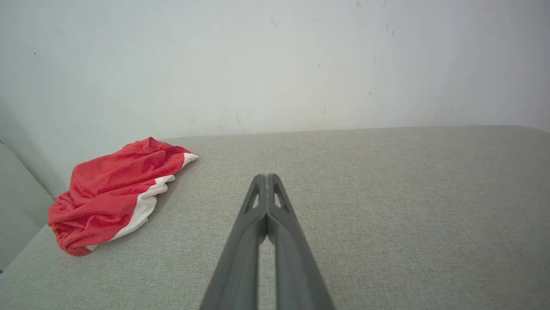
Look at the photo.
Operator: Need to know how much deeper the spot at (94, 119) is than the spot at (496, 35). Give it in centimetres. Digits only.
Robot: 12.1
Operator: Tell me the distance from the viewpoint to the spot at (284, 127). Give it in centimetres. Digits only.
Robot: 67.0
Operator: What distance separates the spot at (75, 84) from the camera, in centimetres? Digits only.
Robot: 58.5
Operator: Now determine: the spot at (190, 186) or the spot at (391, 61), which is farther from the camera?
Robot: spot at (391, 61)
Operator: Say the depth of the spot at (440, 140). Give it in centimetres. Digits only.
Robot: 43.3
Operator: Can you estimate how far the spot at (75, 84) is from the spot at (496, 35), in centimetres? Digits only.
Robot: 116.7
